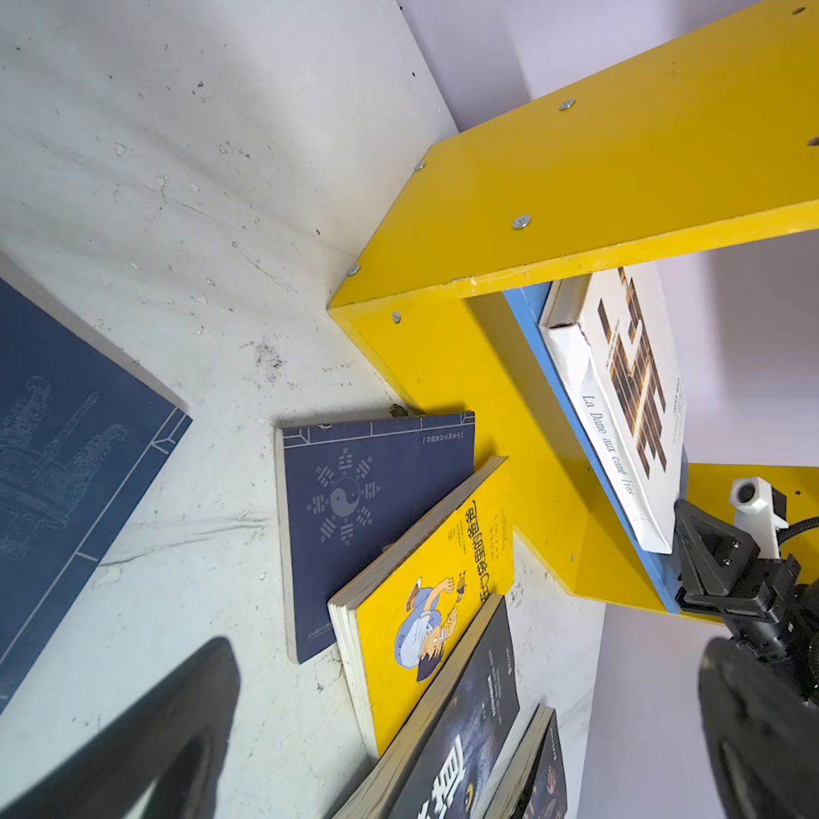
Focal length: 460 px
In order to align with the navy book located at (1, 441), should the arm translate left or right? left
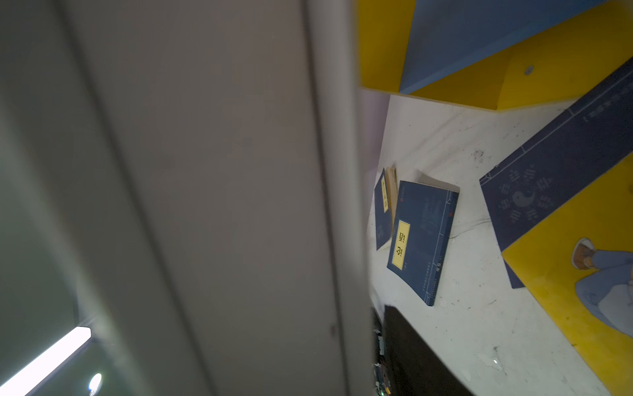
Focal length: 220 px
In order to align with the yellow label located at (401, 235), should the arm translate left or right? right
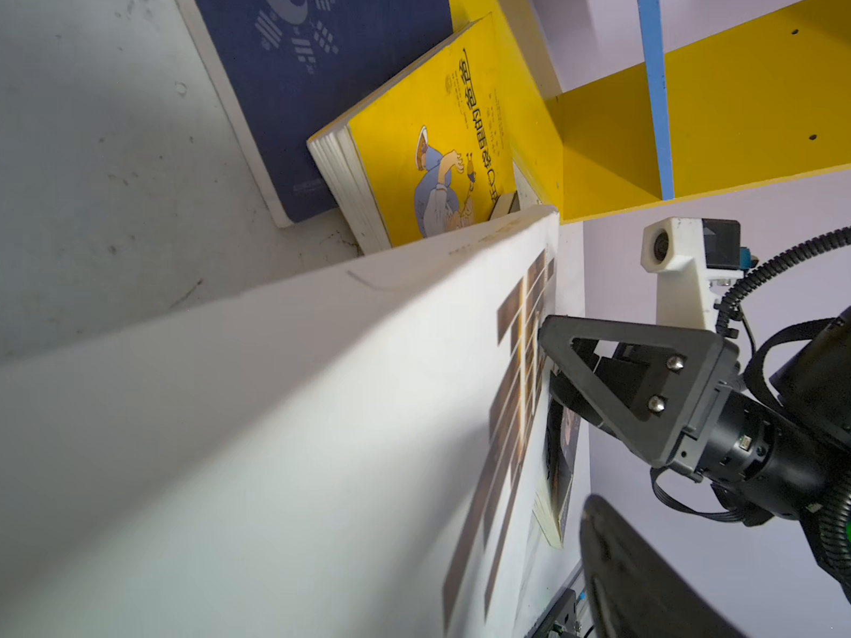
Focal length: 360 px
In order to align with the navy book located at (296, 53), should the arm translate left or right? left
